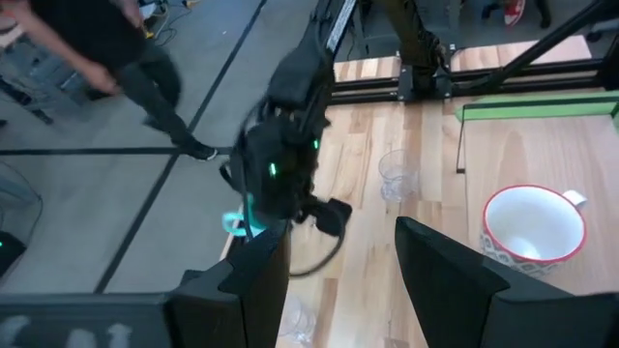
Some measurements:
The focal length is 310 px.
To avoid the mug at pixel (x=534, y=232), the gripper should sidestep left.
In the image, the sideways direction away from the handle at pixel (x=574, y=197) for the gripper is left.
